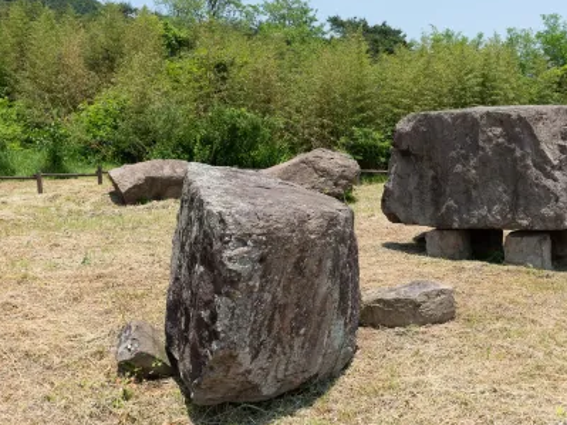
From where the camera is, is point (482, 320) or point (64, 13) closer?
point (482, 320)

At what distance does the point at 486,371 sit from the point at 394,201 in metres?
3.87

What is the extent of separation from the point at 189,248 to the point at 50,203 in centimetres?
849

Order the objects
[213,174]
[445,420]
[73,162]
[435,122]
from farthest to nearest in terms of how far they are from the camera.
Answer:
[73,162], [435,122], [213,174], [445,420]

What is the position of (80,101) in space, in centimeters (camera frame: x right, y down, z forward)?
(-572, -315, 1851)

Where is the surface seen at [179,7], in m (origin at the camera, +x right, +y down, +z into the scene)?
(-6.14, -12.19, 38.20)

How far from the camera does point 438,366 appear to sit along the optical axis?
13.3 ft

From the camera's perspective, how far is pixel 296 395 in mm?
3687

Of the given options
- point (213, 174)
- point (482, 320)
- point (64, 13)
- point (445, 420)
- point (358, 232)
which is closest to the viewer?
point (445, 420)

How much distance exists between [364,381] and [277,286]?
38.5 inches

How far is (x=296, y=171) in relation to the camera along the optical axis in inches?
444

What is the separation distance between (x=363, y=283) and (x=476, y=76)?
12.2 m

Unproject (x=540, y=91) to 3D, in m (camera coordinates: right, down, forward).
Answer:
(8.26, -3.88, 19.72)

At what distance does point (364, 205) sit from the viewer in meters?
11.7

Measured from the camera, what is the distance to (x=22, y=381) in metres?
4.02

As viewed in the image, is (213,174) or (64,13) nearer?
(213,174)

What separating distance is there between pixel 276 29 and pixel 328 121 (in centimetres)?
1994

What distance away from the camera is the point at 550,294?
5.61 m

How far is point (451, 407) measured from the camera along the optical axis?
3.49 meters

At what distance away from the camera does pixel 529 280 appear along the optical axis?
20.0ft

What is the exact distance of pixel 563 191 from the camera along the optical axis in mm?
6351

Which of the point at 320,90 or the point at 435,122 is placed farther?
the point at 320,90

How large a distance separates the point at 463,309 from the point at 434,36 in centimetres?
2498
